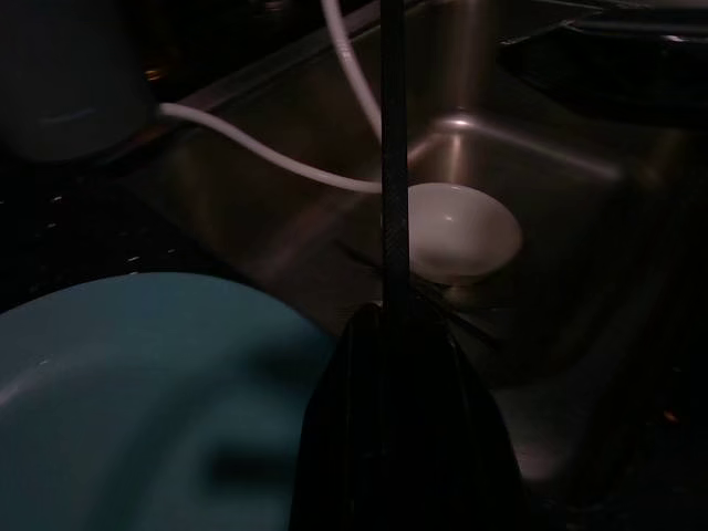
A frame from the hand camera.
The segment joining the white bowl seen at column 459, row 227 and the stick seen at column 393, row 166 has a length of 17.2in.
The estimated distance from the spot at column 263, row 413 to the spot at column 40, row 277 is 6.3in.
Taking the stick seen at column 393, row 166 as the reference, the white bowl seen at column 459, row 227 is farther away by 16.6in.
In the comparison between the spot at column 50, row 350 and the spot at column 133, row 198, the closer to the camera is the spot at column 50, row 350.
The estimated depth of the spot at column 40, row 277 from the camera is 9.4in.
